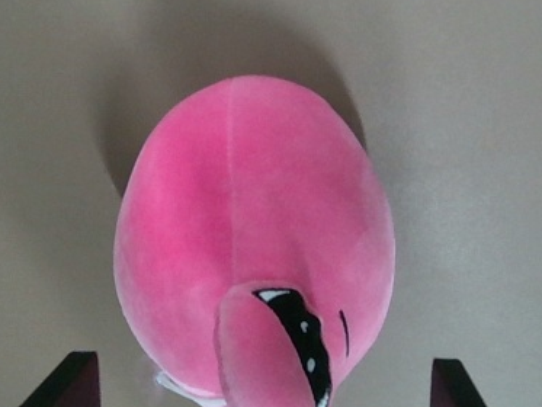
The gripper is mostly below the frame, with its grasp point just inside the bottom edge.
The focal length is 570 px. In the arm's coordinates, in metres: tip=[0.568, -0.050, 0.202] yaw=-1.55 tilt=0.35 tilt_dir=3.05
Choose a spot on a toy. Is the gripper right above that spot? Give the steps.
Toy: at (253, 233)
Where the gripper would land: (272, 333)
Offset right in the picture: about -0.011 m
Offset up in the picture: about 0.014 m
Picture right, in the arm's axes = (cos(yaw), sin(yaw)) = (cos(-1.55), sin(-1.55)) = (0.021, -1.000)
Picture up, in the arm's axes = (-sin(yaw), cos(yaw)) = (1.000, 0.021)
Move = offset right * picture right + offset up * picture up = -0.011 * (0.021, -1.000) + 0.014 * (1.000, 0.021) = (0.014, 0.011) m
New position = tip + move = (0.568, -0.050) + (0.014, 0.011) = (0.582, -0.039) m
Length of the move = sqrt(0.014^2 + 0.011^2) = 0.018 m
Lined up (within 0.02 m)? 0.018 < 0.02, so yes
